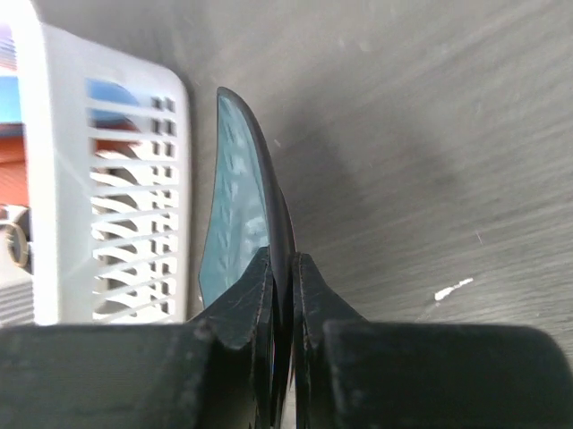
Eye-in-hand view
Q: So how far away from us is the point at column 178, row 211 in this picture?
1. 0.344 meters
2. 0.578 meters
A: 1
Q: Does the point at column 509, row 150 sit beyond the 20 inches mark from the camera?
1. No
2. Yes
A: 1
